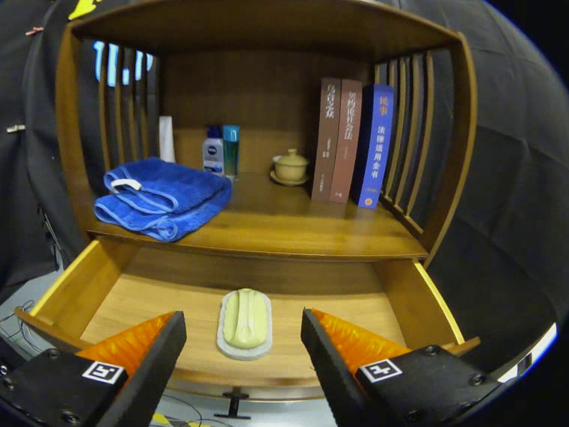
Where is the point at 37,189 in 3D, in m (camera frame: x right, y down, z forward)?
(-1.188, -0.137, 0.727)

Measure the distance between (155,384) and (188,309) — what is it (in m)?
0.29

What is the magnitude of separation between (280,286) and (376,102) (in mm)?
398

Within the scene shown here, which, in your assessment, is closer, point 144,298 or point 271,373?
point 271,373

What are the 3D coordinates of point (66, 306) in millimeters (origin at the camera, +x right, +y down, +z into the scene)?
(-277, 146, 200)

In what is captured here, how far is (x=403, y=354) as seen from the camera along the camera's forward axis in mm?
74

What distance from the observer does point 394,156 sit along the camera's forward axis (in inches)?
17.27

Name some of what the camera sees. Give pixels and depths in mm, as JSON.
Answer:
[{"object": "white soap dish", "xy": [244, 354], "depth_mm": 262}, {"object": "cabinet", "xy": [262, 120], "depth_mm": 532}, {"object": "folded blue towel", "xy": [161, 197], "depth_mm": 316}, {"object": "lidded cup", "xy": [291, 165], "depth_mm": 498}]

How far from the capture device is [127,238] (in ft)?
0.95

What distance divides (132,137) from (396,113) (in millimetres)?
528

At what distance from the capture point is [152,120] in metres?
0.46

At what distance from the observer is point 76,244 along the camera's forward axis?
957 mm

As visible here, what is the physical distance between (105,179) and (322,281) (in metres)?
0.42

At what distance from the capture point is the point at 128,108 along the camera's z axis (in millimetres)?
360

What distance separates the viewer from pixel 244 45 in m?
0.41

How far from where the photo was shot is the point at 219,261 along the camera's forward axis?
0.44m

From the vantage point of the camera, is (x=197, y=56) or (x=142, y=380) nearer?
(x=142, y=380)

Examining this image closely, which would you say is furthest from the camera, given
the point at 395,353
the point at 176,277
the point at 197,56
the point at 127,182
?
the point at 197,56
